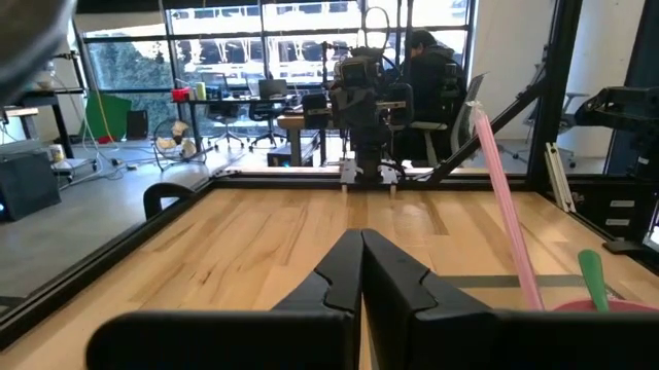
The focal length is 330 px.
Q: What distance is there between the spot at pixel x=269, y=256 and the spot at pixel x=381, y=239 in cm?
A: 43.2 cm
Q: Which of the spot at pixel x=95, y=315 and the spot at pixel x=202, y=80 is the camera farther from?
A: the spot at pixel x=202, y=80
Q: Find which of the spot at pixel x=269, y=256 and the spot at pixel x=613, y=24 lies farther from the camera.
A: the spot at pixel x=613, y=24
